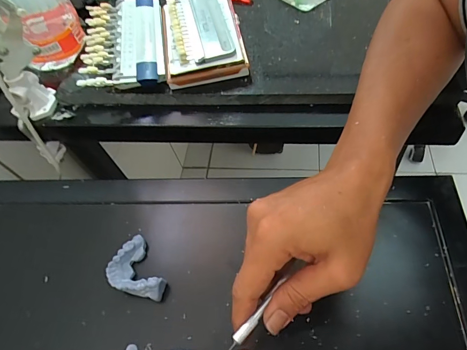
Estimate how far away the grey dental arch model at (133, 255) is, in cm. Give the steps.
Endpoints: (128, 240), (160, 302)
Real size ≈ 6.9 cm
Apparent size = √((160 − 128)² + (302 − 240)²) = 70 px
Focal length ≈ 340 px
Depth = focal length × real size / apparent size = 340 × 6.9 / 70 = 33.5 cm
